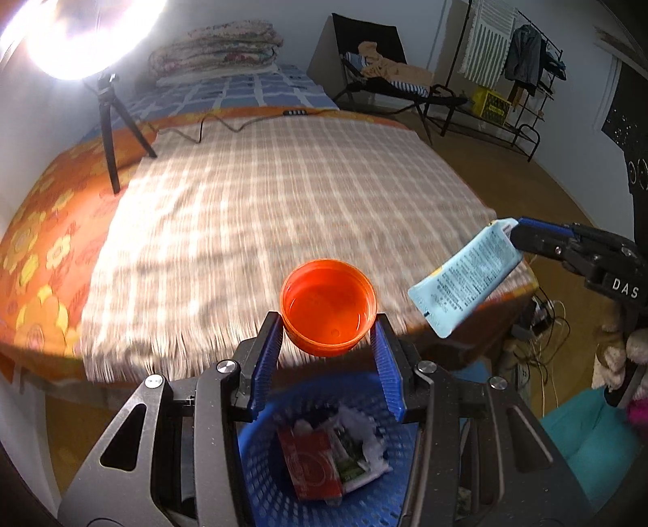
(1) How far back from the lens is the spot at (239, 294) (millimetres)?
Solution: From where the picture was taken, the spot at (239, 294) is about 234 mm away.
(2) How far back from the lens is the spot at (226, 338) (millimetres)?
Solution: From where the picture was taken, the spot at (226, 338) is about 205 mm away.
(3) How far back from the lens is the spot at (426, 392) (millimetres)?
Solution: From where the picture was taken, the spot at (426, 392) is about 67 mm away.
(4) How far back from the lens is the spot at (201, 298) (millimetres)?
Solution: From where the picture was taken, the spot at (201, 298) is about 223 mm away.
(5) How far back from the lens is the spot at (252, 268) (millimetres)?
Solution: From where the picture was taken, the spot at (252, 268) is about 254 mm away.
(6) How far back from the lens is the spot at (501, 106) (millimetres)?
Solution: From where the picture was taken, the spot at (501, 106) is about 1479 mm away.
